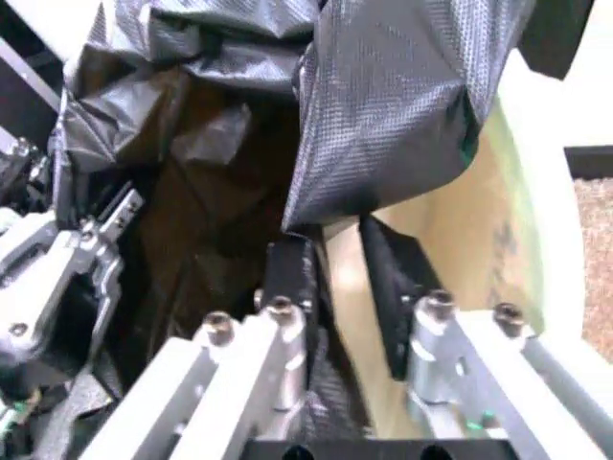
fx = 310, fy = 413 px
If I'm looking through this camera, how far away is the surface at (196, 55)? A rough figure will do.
approx. 138 millimetres
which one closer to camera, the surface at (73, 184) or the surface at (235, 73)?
the surface at (235, 73)
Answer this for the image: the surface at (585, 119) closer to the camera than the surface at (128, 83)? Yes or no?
no
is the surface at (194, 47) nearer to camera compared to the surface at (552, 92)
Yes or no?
yes
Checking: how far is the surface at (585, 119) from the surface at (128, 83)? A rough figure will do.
approx. 501 millimetres
